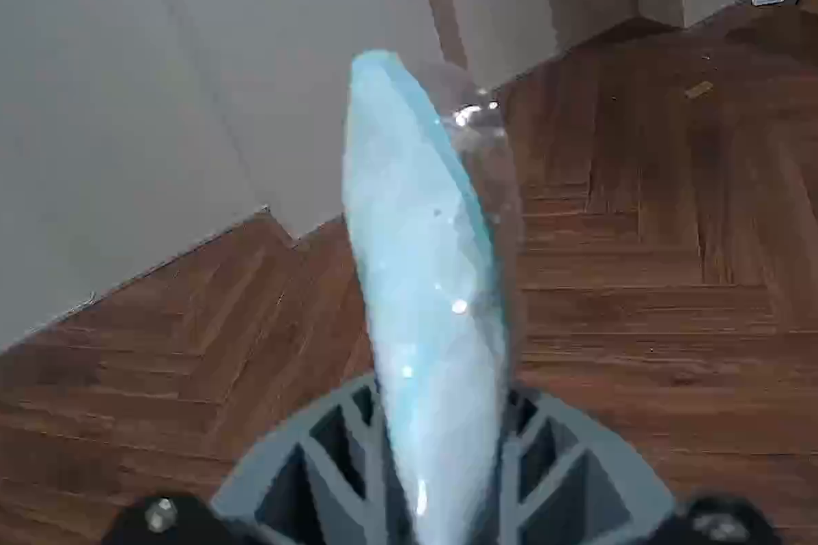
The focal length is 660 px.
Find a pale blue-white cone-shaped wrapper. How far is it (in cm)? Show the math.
Location: (414, 218)
Edge pixels: (367, 321), (505, 312)
Size in the image = sqrt((505 - 367)^2 + (321 - 312)^2) = 138 px
Physical size: about 2.0 cm
Distance = focal length * physical size / size in the image = 660 * 2.0 / 138 = 9.6 cm
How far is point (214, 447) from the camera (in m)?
1.090
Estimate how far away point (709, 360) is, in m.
1.000
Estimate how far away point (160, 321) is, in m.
1.403
